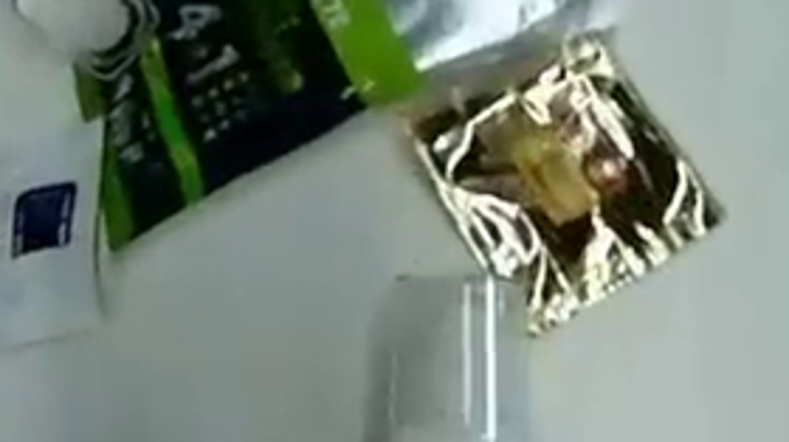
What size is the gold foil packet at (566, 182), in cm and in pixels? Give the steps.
True size ~ 6.0 cm
Opposite edges: (507, 82), (627, 283)
Apparent size = sqrt((627 - 507)**2 + (283 - 82)**2) = 234 px
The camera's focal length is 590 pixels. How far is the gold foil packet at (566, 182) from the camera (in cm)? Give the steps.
Depth = focal length * true size / apparent size = 590 * 6.0 / 234 = 15.1 cm
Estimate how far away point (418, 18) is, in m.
0.156
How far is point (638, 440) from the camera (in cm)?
12.9
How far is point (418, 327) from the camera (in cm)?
11.2
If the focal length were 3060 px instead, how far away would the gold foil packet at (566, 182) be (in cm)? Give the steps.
Depth = focal length * true size / apparent size = 3060 * 6.0 / 234 = 78.5 cm
